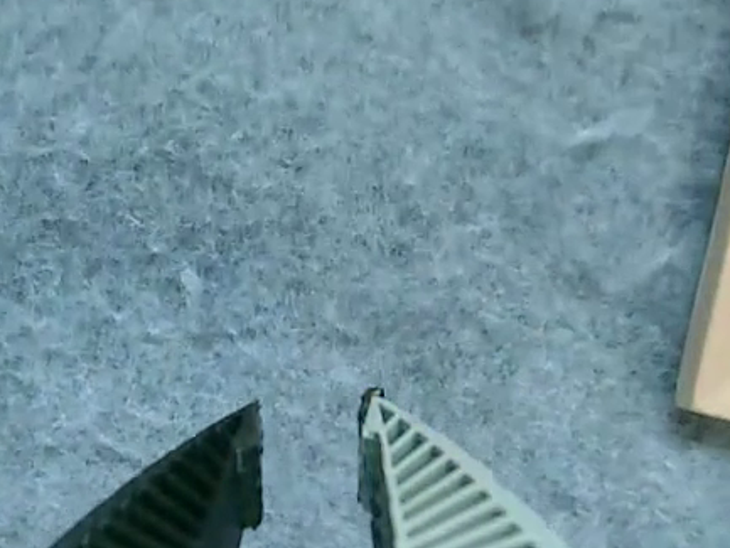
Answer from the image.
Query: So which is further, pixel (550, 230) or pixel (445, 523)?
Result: I think pixel (550, 230).
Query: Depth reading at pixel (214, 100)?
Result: The depth is 16.8 centimetres.
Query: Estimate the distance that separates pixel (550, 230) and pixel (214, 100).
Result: Somewhere around 7.8 centimetres.
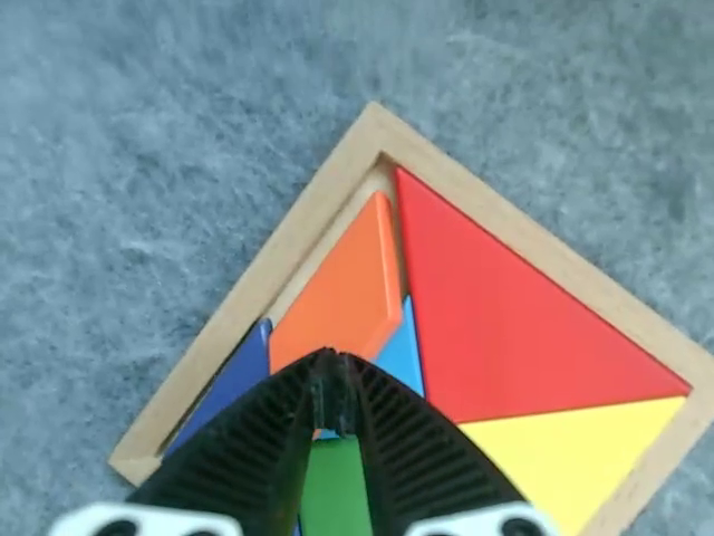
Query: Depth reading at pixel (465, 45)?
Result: The depth is 13.7 centimetres.
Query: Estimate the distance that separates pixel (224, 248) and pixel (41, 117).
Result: Somewhere around 6.3 centimetres.
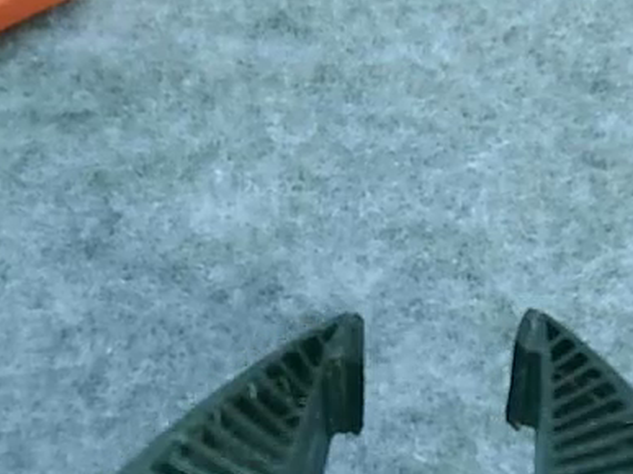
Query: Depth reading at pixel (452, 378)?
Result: The depth is 14.3 centimetres.
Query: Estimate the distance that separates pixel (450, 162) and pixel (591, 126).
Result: Somewhere around 3.1 centimetres.
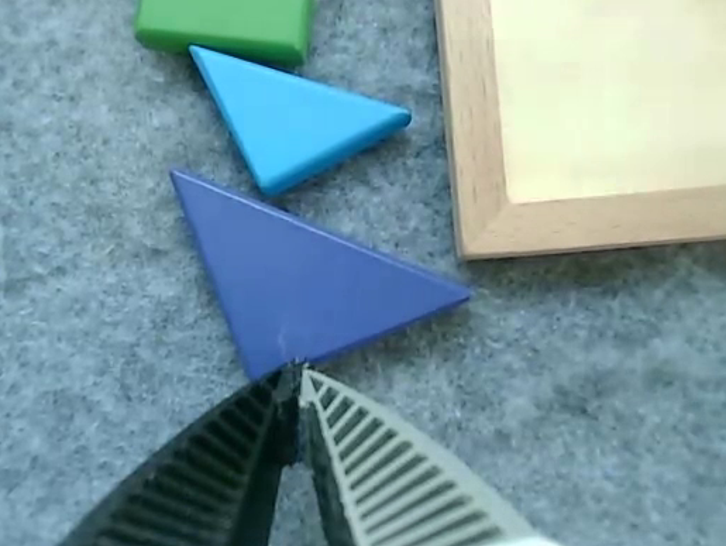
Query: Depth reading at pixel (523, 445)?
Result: The depth is 12.9 centimetres.
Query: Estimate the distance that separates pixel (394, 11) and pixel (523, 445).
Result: Somewhere around 9.3 centimetres.
